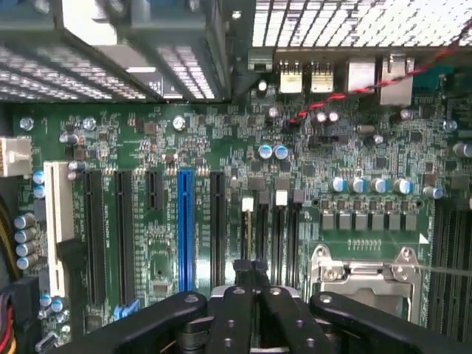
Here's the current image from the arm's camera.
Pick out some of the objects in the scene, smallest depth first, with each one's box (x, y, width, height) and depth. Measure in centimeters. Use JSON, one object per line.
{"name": "cylindrical capacitor", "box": [274, 145, 14, 15], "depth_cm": 17.9}
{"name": "cylindrical capacitor", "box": [393, 178, 19, 17], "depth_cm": 17.9}
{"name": "cylindrical capacitor", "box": [453, 142, 19, 16], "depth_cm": 17.9}
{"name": "cylindrical capacitor", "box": [348, 178, 16, 15], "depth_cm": 17.9}
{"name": "cylindrical capacitor", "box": [370, 178, 17, 16], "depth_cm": 17.9}
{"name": "white connector slot", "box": [44, 162, 30, 135], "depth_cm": 17.9}
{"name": "cylindrical capacitor", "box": [258, 145, 15, 15], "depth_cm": 18.0}
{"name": "cylindrical capacitor", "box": [329, 177, 16, 15], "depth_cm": 18.0}
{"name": "cylindrical capacitor", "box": [423, 186, 22, 14], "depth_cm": 18.1}
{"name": "blue expansion slot", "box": [177, 169, 18, 122], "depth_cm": 18.3}
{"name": "black memory slot", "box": [210, 172, 16, 116], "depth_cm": 18.3}
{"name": "cylindrical capacitor", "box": [59, 133, 20, 12], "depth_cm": 18.3}
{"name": "black memory slot", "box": [114, 171, 22, 134], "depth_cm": 18.4}
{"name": "cylindrical capacitor", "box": [32, 170, 13, 14], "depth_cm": 18.4}
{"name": "cylindrical capacitor", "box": [32, 185, 14, 14], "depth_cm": 18.5}
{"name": "cylindrical capacitor", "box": [13, 212, 22, 17], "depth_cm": 18.9}
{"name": "cylindrical capacitor", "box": [15, 241, 23, 16], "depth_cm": 18.9}
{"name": "cylindrical capacitor", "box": [14, 227, 23, 16], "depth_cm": 18.9}
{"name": "black memory slot", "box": [83, 170, 23, 134], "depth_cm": 19.0}
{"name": "cylindrical capacitor", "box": [16, 254, 22, 16], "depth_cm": 19.0}

